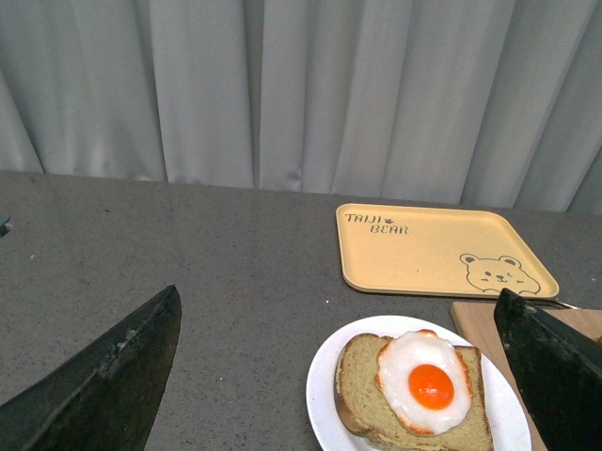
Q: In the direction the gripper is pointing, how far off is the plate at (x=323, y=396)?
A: The fingertips would draw level with the plate at (x=323, y=396) after a forward move of 0.147 meters.
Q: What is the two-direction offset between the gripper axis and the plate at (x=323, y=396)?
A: To center the plate at (x=323, y=396) on the tool axis, the gripper moves 0.011 meters to the right and 0.244 meters down.
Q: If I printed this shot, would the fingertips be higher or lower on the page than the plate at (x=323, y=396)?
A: In the shot, the fingertips appear higher than the plate at (x=323, y=396).
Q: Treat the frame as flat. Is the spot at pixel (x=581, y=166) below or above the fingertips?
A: The spot at pixel (x=581, y=166) appears above the fingertips in the frame.
